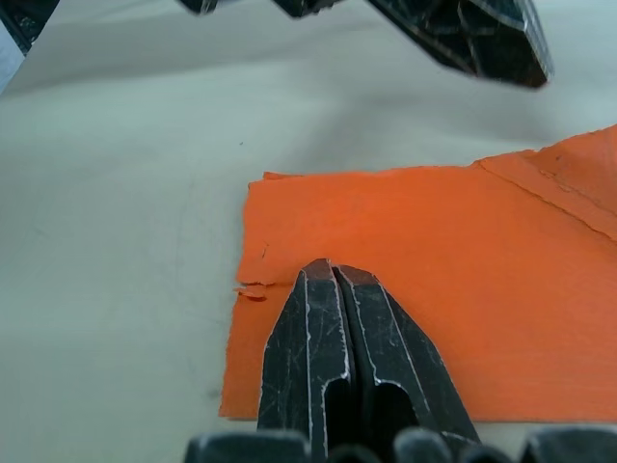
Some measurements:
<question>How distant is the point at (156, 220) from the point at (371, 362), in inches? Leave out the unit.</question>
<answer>3.6</answer>
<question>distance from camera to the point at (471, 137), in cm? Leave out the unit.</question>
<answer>13.3</answer>
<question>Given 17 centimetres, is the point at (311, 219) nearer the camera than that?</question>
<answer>yes</answer>
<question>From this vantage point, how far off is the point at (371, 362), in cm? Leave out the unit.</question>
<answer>6.2</answer>
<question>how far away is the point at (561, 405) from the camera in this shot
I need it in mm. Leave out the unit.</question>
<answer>79</answer>
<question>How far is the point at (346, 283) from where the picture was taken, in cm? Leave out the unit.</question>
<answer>8.2</answer>
